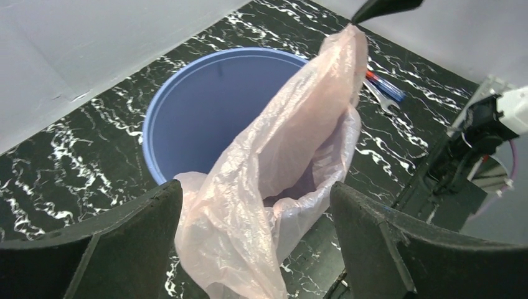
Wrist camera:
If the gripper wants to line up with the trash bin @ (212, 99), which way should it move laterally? left
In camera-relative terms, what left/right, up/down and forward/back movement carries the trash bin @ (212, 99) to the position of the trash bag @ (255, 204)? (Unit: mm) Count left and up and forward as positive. [-69, -119, -210]
